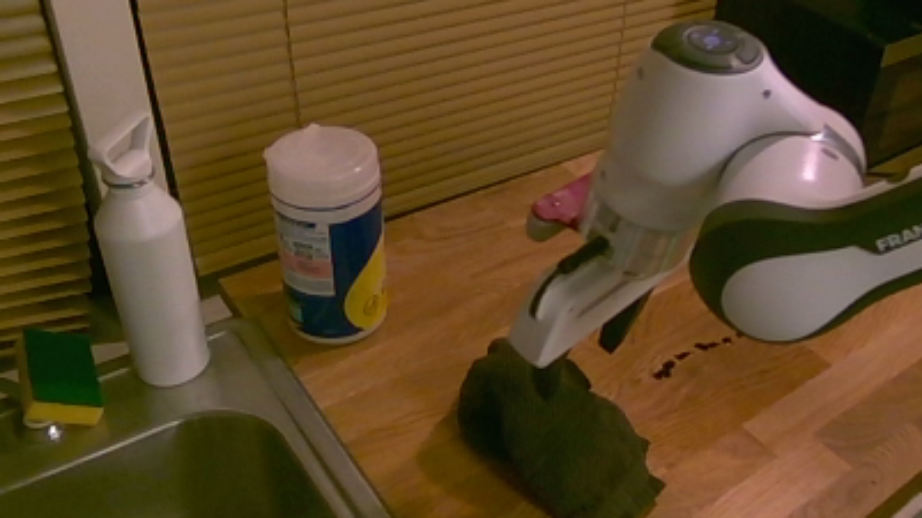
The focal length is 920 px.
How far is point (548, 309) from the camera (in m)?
0.654
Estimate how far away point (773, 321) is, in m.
0.542
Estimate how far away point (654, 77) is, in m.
0.586
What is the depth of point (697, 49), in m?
0.579
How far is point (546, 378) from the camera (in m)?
0.770
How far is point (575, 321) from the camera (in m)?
0.669
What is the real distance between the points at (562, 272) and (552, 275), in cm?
1.9
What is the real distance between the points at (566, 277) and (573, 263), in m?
0.012
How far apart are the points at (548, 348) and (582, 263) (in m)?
0.071
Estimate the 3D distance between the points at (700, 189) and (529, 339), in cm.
16.9
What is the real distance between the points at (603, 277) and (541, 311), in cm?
5.1
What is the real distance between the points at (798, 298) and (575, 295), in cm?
17.3
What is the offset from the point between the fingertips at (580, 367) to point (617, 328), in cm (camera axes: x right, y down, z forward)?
3.3, -3.4, 0.9
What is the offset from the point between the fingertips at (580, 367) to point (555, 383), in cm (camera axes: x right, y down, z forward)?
-2.1, 0.4, -5.4
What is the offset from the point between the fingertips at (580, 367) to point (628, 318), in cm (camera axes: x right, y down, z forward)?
4.3, -4.4, -0.6
